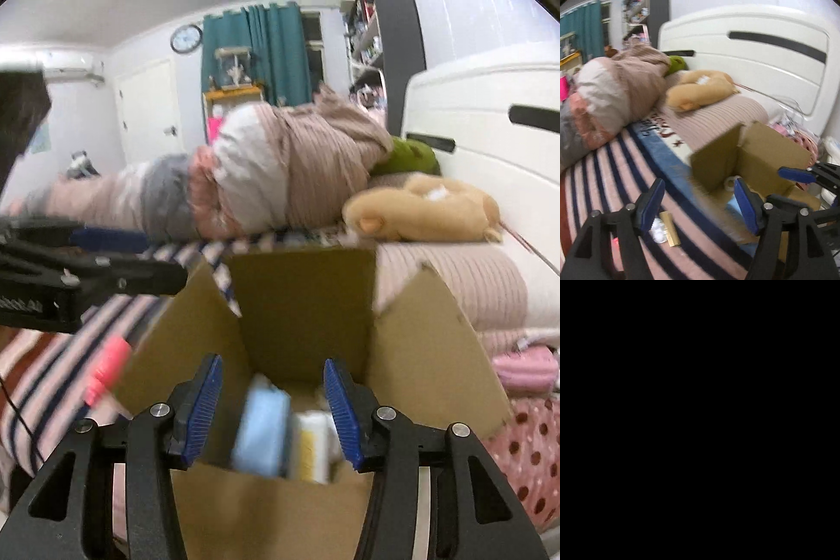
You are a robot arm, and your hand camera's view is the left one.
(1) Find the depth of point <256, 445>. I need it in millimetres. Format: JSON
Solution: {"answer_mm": 163}
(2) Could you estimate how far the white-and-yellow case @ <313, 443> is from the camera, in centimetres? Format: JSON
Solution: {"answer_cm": 19.7}
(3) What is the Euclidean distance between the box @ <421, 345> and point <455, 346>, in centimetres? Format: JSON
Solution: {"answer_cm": 2.9}
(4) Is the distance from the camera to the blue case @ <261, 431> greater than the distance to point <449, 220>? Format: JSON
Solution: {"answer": false}
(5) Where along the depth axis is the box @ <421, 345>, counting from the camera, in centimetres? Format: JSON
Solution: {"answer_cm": 15.5}
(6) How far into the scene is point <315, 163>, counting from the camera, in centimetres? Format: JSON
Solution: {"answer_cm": 56.2}
